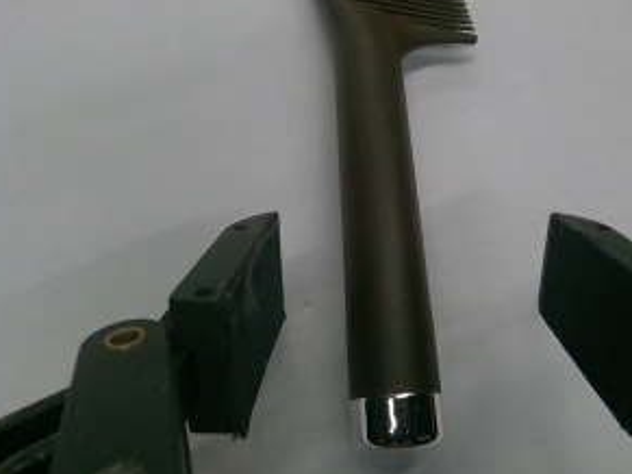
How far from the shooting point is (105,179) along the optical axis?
4.89 inches

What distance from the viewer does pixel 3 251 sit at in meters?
0.116

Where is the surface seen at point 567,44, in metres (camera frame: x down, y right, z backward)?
(-0.067, 0.088, -0.156)

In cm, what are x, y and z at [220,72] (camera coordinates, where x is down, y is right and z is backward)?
(-4.7, -2.7, -13.9)

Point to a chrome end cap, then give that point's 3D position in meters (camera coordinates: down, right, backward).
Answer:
[396, 420], at (0.037, 0.016, -0.092)

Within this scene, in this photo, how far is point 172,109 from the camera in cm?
13.3

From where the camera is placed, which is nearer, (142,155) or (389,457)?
(389,457)

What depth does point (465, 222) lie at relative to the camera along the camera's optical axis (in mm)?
129

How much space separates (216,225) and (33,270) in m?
0.042

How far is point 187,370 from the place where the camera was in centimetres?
6.8

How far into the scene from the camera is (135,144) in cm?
12.8

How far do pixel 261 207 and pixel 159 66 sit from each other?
0.169 feet

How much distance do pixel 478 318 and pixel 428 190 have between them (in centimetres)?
3.8

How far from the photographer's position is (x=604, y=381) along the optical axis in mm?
74

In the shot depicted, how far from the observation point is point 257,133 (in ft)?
0.435

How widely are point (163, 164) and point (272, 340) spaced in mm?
62

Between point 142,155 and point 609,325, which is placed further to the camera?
point 142,155

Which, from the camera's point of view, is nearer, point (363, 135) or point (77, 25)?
point (363, 135)
